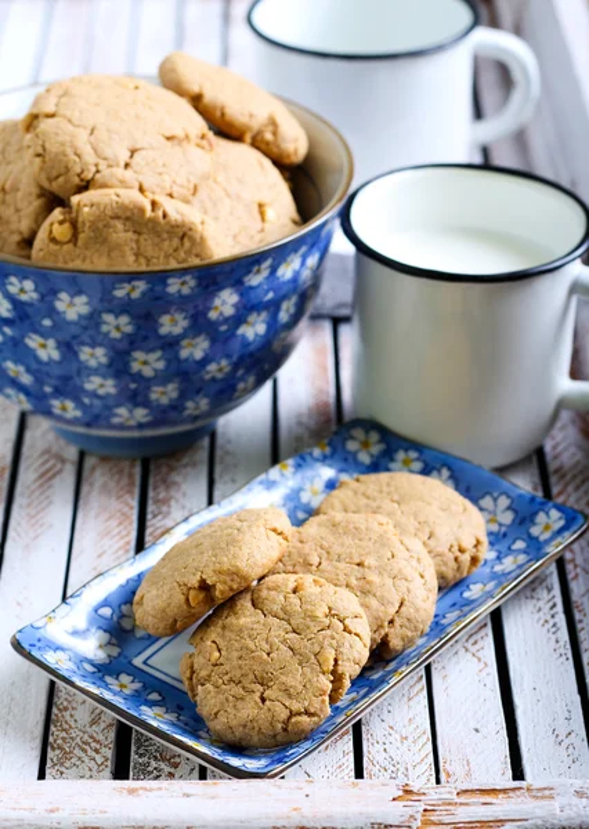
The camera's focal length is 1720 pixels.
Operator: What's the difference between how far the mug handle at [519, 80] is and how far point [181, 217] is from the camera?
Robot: approx. 7.5 inches
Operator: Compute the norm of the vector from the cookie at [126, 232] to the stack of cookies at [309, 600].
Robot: approx. 5.3 inches
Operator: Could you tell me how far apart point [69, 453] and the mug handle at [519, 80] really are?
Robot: approx. 10.3 inches
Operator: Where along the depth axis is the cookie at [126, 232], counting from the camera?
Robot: approx. 21.9 inches
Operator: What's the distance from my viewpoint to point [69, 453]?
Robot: approx. 25.7 inches
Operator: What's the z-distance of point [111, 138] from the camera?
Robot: approx. 22.4 inches
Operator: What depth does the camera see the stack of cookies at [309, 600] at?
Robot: approx. 20.4 inches
